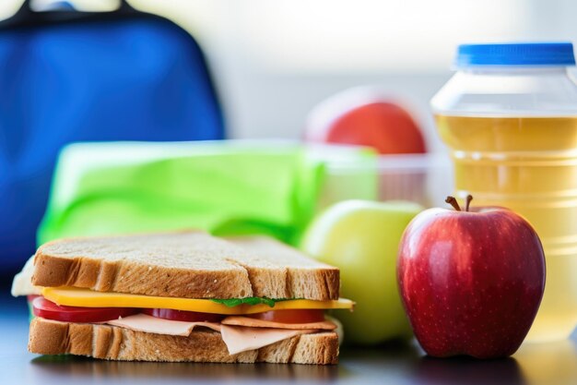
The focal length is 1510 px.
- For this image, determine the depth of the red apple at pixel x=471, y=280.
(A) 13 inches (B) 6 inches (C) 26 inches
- (C)
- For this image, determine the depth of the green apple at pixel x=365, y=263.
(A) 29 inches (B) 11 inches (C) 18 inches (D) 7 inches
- (A)
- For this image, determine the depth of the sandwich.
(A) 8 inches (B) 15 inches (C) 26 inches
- (C)
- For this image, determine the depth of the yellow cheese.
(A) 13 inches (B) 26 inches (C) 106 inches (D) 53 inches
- (B)
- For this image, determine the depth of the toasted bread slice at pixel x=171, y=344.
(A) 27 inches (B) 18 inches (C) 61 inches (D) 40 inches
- (A)
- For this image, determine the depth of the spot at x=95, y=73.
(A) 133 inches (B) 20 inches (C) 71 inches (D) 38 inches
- (D)
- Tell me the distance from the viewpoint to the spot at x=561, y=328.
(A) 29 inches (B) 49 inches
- (A)
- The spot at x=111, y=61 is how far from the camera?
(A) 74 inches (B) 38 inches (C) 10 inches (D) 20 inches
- (B)
